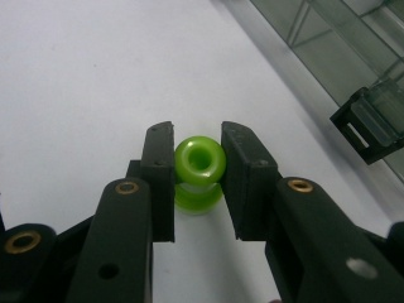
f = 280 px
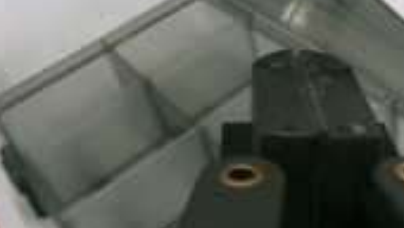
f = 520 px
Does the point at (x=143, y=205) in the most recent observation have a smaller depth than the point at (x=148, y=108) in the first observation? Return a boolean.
False
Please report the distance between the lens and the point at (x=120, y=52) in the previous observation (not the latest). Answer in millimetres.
151 millimeters.
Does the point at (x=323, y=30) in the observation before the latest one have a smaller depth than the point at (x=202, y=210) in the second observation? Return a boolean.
False
